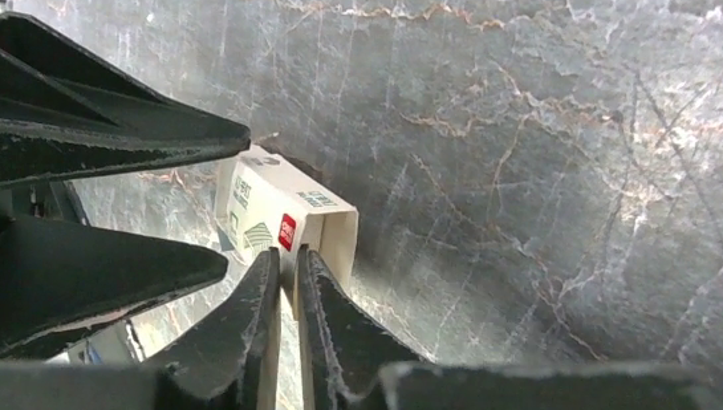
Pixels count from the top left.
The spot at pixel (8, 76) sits 0.143 m from the camera.
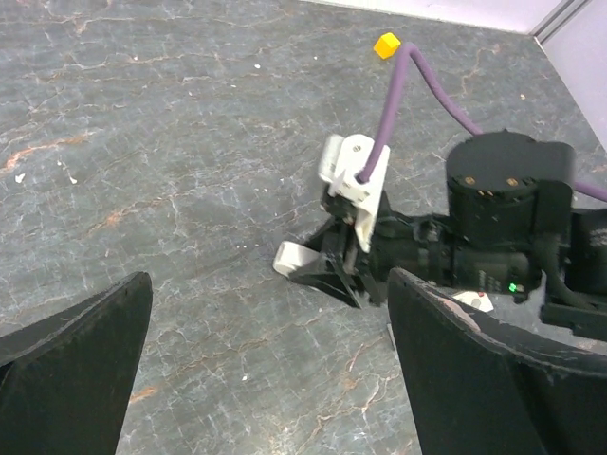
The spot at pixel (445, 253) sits 0.304 m from the camera.
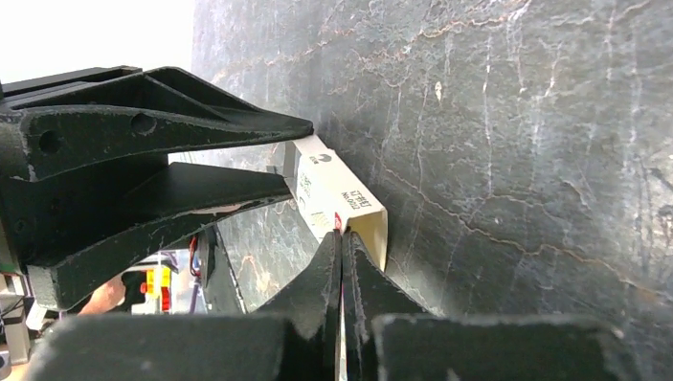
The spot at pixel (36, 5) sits 0.649 m from the camera.
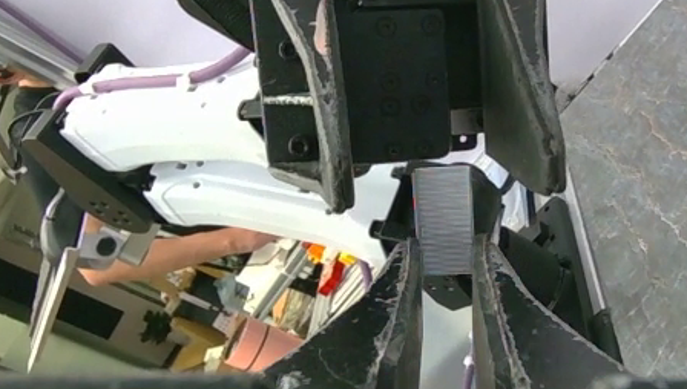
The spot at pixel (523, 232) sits 0.570 m from the camera.
